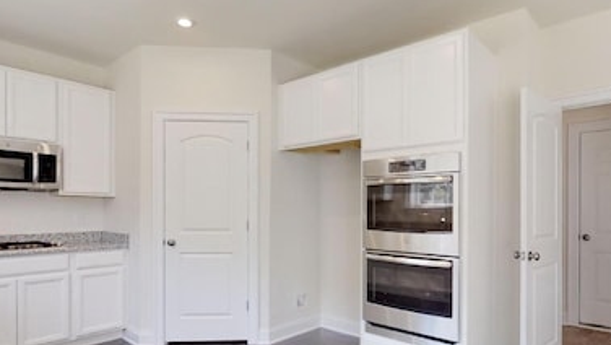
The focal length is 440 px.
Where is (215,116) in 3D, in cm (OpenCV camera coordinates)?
(-78, -48, 397)

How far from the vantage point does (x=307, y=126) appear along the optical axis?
3.80 metres

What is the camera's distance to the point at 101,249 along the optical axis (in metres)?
3.85

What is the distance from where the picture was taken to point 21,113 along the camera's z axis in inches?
146

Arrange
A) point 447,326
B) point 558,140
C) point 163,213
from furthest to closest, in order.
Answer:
point 163,213 > point 558,140 > point 447,326

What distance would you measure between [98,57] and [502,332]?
165 inches

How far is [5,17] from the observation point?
11.3 ft

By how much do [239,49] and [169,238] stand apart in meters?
1.77

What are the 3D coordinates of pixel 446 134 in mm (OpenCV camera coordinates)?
(920, -241, 2859)

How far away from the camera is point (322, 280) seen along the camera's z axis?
437 centimetres

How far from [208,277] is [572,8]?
3495mm

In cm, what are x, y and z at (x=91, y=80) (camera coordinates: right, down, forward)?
(-205, -87, 443)

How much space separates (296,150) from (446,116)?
5.13ft

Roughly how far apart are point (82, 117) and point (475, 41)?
3.33 metres

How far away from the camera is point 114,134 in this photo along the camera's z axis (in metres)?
4.26

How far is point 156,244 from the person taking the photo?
3825 mm

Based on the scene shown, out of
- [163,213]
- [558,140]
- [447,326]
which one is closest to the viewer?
[447,326]

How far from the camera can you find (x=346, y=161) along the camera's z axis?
4271 mm

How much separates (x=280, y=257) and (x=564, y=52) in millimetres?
2830

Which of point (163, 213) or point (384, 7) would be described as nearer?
point (384, 7)

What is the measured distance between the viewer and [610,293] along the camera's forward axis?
4.17 meters

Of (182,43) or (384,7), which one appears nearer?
(384,7)

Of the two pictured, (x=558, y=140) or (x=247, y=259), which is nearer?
(x=558, y=140)
